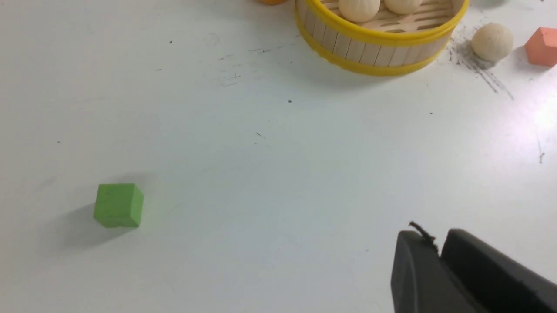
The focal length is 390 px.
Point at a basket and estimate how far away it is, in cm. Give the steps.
Location: (387, 46)
Edges: (303, 37), (449, 37)
Size in the image = 449 - 303 = 146 px
Actual size ≈ 18.5 cm
Depth = focal length × actual size / size in the image = 390 × 18.5 / 146 = 49.4 cm
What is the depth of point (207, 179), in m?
0.44
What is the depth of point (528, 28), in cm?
57.6
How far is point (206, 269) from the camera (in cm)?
39.1
